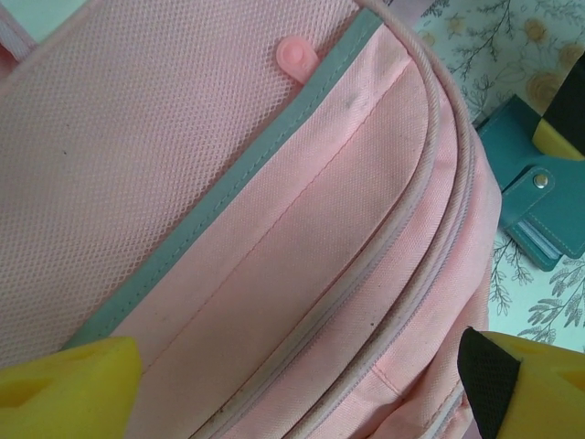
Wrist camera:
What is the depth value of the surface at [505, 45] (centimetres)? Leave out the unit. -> 27.9
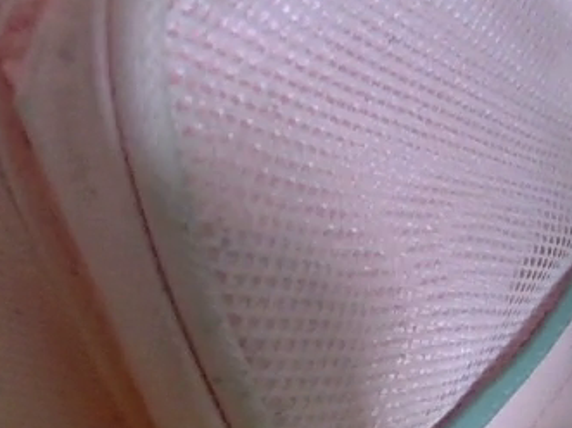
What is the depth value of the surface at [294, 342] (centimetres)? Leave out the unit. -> 7.1
